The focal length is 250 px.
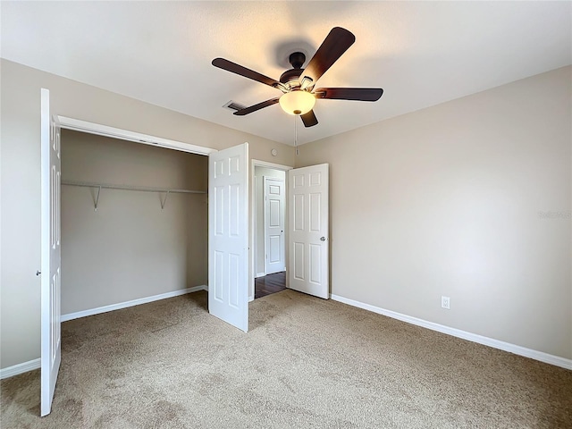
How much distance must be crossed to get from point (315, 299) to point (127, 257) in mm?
2800

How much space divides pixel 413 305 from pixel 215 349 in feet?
7.52

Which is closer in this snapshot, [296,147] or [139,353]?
[139,353]

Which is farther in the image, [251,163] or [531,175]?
[251,163]

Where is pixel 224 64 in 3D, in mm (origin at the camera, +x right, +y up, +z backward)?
(-379, 926, -1556)

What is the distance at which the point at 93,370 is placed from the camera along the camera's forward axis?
208 cm

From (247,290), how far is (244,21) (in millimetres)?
2326

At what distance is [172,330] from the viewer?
9.20 ft

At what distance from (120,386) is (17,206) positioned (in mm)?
1669

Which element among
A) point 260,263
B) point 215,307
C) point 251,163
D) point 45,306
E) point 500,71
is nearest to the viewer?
point 45,306

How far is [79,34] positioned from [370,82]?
91.1 inches

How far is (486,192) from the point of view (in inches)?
98.7

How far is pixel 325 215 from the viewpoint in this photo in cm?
382

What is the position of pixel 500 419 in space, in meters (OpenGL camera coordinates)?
(1.37, -1.32, -1.61)

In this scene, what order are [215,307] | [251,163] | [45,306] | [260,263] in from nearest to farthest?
[45,306]
[215,307]
[251,163]
[260,263]

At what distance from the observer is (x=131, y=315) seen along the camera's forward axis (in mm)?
3219

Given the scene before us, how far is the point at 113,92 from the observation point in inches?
100

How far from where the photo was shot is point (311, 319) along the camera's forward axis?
10.2 feet

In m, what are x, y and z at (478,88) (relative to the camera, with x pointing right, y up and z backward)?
(1.89, 1.24, -2.46)

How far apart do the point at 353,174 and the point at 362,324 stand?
200 centimetres

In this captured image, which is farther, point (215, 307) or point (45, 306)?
point (215, 307)

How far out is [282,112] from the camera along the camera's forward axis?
9.89 feet

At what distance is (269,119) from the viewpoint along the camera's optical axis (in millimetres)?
3242
